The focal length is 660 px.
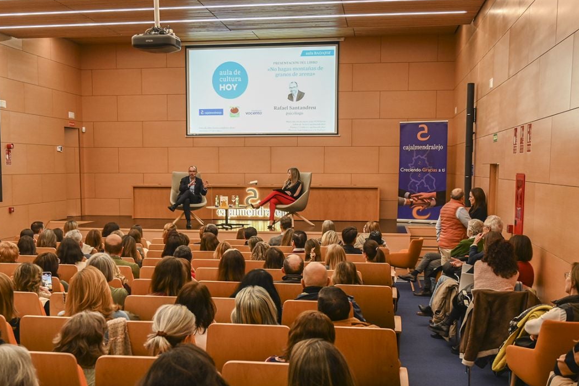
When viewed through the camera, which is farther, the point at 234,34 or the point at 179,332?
the point at 234,34

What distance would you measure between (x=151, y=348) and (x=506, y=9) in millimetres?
7882

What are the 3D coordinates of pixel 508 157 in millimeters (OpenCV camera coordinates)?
(2905, -455, 8977)

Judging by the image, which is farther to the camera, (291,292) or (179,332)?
(291,292)

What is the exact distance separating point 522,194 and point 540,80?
147 centimetres

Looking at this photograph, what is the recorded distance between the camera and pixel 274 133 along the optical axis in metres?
15.8

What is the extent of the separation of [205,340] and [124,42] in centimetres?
1362

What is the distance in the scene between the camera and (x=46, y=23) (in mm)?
12713

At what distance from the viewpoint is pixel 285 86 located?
1571 cm

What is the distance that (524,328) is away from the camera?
4306 millimetres

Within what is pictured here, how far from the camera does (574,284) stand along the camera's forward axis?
4.31m

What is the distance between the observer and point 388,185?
15749mm

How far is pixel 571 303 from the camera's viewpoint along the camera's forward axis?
4.24 m

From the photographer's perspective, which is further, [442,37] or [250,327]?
[442,37]

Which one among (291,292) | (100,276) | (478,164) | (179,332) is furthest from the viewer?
(478,164)

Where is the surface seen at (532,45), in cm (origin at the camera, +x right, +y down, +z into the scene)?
(272, -165, 772)

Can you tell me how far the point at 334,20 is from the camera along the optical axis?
524 inches

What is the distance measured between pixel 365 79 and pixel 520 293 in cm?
1084

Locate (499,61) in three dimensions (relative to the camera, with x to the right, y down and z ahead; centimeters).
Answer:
(301, -187, 981)

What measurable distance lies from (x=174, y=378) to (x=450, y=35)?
14.7 meters

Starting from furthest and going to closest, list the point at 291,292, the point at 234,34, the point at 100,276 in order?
the point at 234,34 → the point at 291,292 → the point at 100,276

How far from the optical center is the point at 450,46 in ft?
50.5

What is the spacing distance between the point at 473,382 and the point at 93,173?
1308cm
